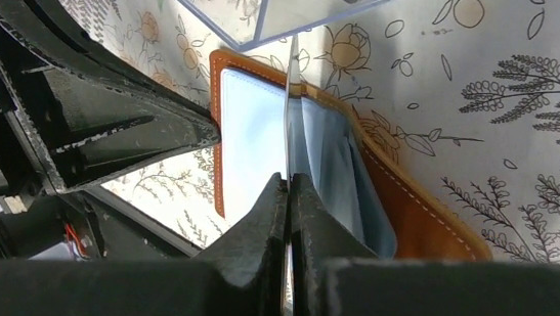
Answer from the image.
What's the z-distance of the point at column 54, row 92 from the camera? I need it in m. Format: JSON
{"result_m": 0.207}
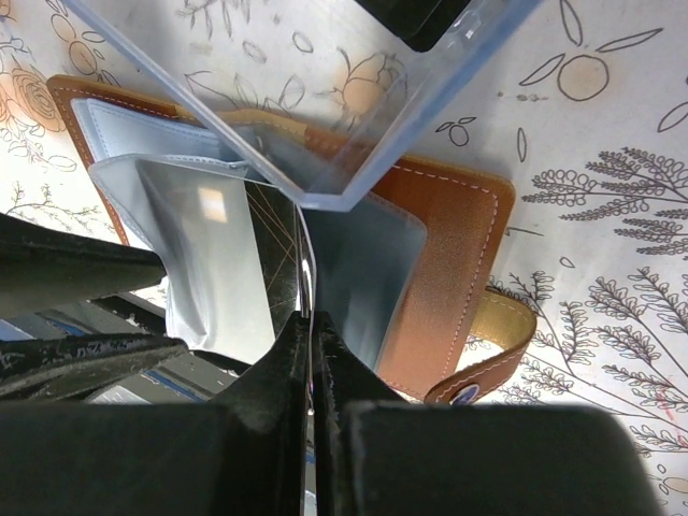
What's the z-distance of the point at column 171, row 411 from the camera? I need it in m. Format: JSON
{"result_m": 0.033}
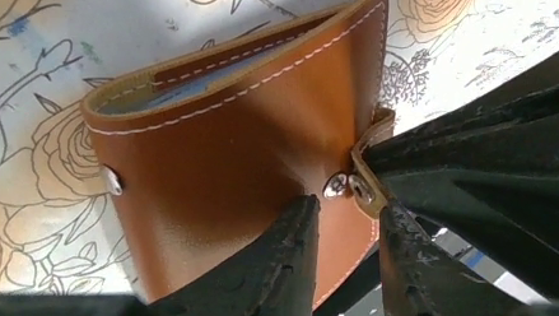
What's the z-distance of the point at column 209, row 185 from the camera? I need it in m. Format: JSON
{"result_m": 0.122}
